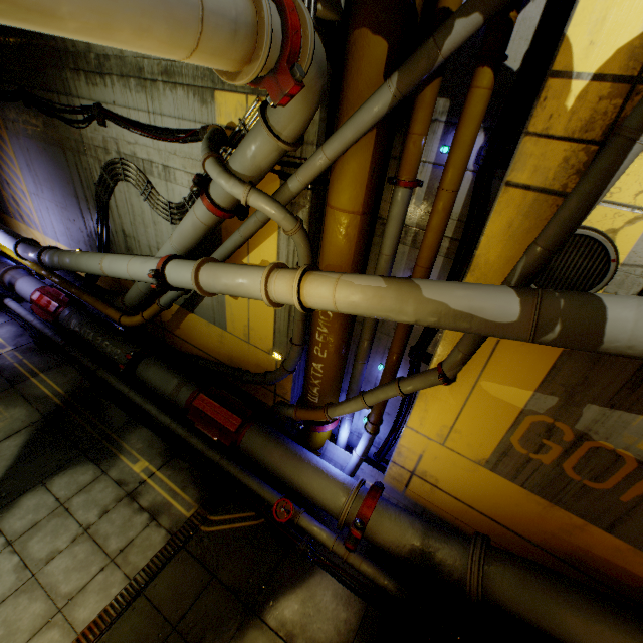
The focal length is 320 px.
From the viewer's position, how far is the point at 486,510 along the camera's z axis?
554cm

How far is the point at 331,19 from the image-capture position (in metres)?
3.56

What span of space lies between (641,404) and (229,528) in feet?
20.8

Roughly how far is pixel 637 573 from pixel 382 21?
775 centimetres

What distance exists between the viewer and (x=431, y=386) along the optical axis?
181 inches

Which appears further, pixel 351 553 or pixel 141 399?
pixel 141 399

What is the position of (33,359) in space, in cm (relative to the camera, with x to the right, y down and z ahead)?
(-765, 100, 854)

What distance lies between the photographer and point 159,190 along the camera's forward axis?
6477 millimetres

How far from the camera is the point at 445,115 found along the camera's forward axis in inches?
151

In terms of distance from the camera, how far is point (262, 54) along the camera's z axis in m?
2.25

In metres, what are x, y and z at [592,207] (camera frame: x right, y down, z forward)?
(2.40, -1.01, 2.85)

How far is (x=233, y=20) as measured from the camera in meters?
2.02

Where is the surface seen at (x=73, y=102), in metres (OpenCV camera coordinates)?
(-5.18, -4.57, 6.72)

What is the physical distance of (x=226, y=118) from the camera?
16.2ft

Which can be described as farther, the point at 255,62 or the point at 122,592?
the point at 122,592

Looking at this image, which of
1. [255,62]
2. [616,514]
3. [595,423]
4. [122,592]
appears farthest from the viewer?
[122,592]

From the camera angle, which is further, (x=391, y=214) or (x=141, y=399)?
(x=141, y=399)

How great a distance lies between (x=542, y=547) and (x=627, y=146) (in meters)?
5.86

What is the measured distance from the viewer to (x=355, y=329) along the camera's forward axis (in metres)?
5.93

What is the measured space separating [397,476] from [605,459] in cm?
336

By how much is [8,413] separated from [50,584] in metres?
4.13

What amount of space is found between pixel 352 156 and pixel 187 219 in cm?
295

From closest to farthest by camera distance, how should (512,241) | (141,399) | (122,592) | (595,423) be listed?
(512,241) → (595,423) → (122,592) → (141,399)
